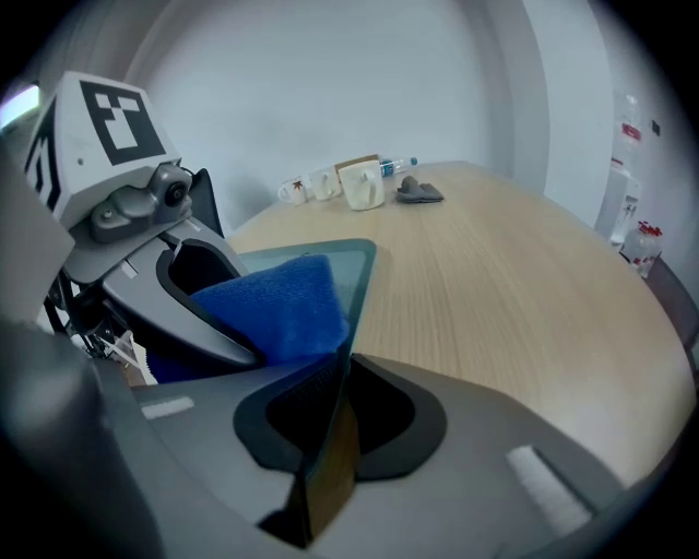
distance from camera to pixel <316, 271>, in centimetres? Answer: That's 8.8 cm.
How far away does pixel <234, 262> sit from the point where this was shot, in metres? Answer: Approximately 0.117 m.
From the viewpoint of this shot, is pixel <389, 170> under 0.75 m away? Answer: yep
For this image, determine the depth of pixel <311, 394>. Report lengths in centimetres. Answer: Depth: 7.3 cm.
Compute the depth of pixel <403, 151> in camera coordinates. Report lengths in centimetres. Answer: I'd say 65.4 cm.
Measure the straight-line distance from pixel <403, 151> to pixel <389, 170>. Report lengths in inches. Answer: Around 10.0 in.
